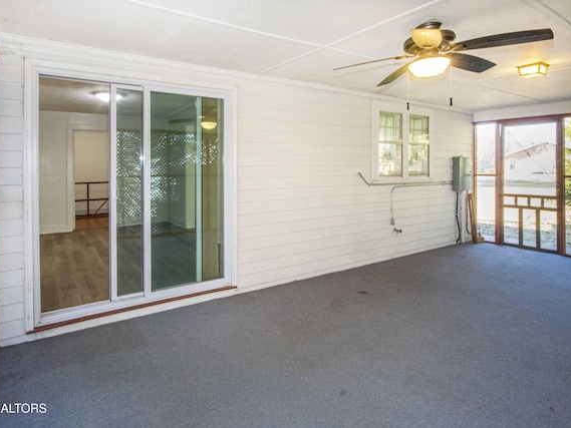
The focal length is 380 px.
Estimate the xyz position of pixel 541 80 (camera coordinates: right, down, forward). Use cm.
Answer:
(323, -168, 483)

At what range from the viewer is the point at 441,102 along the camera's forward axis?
6.21 meters

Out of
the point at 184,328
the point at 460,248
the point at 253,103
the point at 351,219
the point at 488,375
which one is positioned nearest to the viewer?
the point at 488,375

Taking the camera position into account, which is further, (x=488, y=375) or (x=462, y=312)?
(x=462, y=312)

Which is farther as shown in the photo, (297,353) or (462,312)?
(462,312)

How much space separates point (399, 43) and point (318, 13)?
3.29ft

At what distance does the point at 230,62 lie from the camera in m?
3.84

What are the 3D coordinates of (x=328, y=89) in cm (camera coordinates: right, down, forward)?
(57, -164, 499)

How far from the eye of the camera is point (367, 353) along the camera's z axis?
9.84 ft

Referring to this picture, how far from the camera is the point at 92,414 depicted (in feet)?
7.30

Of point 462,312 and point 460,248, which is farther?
point 460,248

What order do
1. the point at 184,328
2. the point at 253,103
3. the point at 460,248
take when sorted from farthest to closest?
the point at 460,248, the point at 253,103, the point at 184,328

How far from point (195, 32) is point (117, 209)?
177cm

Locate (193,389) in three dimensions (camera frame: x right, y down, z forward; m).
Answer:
(-0.61, 1.17, 2.49)

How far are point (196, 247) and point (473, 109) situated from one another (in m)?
5.73

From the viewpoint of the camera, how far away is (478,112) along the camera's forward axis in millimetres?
7203

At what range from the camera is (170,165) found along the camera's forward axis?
3847mm

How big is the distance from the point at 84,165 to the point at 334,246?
945cm

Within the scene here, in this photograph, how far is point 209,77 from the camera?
4025 mm

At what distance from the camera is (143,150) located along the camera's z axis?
12.0 ft

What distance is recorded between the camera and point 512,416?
2.25m

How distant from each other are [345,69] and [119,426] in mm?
3808

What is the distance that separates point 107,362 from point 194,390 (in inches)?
32.1
